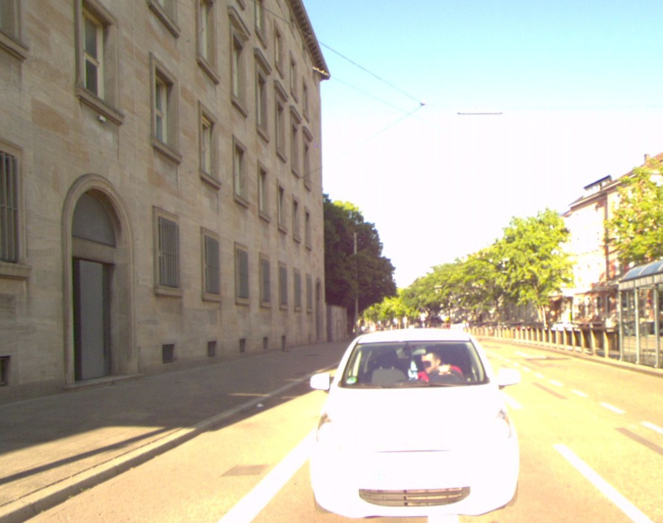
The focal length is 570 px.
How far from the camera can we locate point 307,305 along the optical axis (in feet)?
118

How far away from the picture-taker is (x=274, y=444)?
8.17 metres

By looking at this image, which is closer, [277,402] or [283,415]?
[283,415]

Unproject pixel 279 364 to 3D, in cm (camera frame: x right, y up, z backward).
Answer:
(-179, -394, -2161)

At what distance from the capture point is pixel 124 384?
1426 cm

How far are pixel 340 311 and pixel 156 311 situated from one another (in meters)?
35.4

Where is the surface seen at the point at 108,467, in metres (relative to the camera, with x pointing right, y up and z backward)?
(-2.54, -2.44, -6.89)

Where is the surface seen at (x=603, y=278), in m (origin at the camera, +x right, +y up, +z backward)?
(30.51, -1.80, -59.46)

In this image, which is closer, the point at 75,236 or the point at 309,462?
the point at 309,462

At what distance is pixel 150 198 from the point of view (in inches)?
656

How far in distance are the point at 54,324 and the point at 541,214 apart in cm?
6186

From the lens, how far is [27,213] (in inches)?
469

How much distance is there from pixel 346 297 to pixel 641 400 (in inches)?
1704

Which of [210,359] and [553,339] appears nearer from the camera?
[210,359]

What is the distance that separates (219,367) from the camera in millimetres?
20297

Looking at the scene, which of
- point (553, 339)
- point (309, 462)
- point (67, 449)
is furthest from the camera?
point (553, 339)

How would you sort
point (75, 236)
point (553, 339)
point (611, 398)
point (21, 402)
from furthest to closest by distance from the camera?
point (553, 339), point (75, 236), point (21, 402), point (611, 398)

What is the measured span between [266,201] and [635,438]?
23.0 metres

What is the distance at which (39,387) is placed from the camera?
38.5 feet

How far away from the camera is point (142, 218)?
53.2ft

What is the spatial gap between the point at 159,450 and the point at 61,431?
6.95 feet

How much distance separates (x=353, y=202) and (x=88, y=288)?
166ft

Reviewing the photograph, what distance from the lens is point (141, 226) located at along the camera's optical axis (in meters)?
16.1
